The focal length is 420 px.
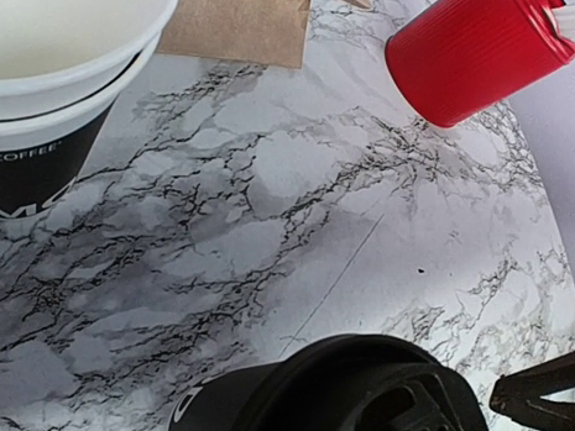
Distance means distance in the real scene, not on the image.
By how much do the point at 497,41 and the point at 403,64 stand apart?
89 millimetres

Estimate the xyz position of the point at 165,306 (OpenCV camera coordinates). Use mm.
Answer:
(-58, 43, 190)

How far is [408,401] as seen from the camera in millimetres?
96

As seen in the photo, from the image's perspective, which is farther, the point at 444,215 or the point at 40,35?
the point at 444,215

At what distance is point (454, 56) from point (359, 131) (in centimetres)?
10.7

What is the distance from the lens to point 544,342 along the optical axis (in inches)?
14.60

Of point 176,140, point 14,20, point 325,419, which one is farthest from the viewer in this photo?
point 176,140

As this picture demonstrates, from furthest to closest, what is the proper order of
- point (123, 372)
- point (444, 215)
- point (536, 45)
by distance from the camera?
1. point (444, 215)
2. point (536, 45)
3. point (123, 372)

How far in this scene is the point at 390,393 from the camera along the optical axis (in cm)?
9.4

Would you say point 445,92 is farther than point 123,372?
Yes

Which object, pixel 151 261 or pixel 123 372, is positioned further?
pixel 151 261

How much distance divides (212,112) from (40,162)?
0.14 meters

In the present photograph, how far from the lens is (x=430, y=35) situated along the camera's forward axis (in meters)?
0.32

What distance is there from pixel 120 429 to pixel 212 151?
15.3 centimetres

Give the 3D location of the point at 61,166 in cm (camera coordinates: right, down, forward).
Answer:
(-7.4, -1.7, 12.3)

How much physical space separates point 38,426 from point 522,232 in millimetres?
450

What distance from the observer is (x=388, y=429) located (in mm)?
89

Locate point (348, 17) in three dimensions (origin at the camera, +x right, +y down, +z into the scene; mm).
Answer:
(55, -179, 347)

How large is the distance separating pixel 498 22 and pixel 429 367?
0.900 ft

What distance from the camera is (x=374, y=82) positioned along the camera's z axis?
1.092ft

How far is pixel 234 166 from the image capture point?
23.5 centimetres

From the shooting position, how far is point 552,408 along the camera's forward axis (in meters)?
0.13

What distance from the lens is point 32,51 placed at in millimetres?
142
